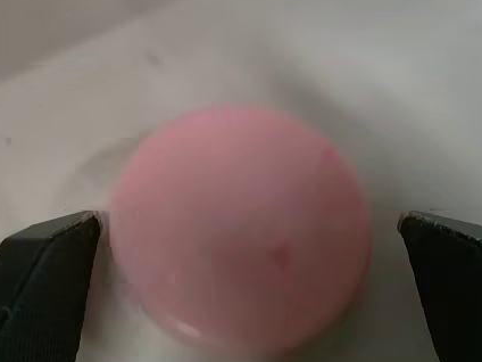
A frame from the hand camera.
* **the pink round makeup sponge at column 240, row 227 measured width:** 5.4 centimetres
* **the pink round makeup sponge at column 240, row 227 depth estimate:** 8.8 centimetres
